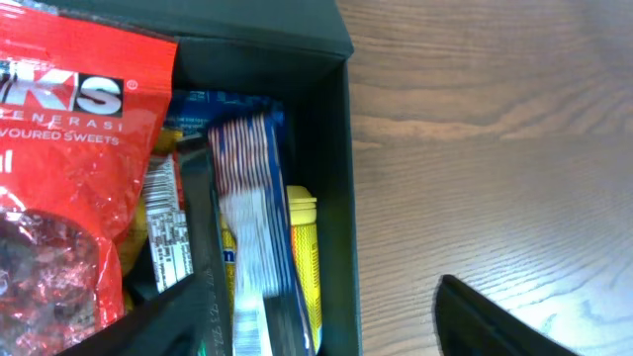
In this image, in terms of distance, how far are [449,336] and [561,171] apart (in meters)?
0.34

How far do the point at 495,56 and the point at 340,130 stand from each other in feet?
0.81

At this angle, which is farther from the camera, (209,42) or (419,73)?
(419,73)

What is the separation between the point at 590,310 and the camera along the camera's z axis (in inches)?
13.54

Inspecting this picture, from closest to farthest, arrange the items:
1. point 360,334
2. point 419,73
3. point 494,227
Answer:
point 360,334 → point 419,73 → point 494,227

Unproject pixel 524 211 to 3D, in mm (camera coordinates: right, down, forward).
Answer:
(202, 32, 313)

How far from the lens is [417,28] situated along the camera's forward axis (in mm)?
275

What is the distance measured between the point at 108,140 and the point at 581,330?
1.477 feet

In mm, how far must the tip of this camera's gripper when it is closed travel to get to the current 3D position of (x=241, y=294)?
68

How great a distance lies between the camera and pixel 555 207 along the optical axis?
332mm

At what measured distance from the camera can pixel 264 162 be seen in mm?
158

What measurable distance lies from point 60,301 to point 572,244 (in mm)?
427

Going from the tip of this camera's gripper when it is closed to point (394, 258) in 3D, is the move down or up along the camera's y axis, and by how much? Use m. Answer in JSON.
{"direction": "down", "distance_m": 0.029}

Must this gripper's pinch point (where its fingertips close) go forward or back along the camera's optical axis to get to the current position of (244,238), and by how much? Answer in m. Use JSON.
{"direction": "forward", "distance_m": 0.058}

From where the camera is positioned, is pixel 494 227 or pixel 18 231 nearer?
pixel 18 231

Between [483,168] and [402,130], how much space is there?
95 mm

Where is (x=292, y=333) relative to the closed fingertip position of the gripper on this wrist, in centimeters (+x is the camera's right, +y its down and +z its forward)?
(-1.1, 3.8, 5.3)

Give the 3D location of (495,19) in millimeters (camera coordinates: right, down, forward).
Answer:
(175, -158, 316)

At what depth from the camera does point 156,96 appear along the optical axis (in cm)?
13.4

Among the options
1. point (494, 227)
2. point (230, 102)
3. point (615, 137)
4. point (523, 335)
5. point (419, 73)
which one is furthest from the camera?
point (615, 137)

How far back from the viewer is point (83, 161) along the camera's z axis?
0.11 m

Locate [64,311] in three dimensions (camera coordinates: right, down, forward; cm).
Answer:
(-8.5, 4.5, 10.7)

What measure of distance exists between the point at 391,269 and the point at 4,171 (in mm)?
227

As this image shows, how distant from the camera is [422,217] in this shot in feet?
0.87

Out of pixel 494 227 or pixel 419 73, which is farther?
pixel 494 227

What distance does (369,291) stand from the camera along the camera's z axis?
24.0cm

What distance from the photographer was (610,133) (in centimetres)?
38.2
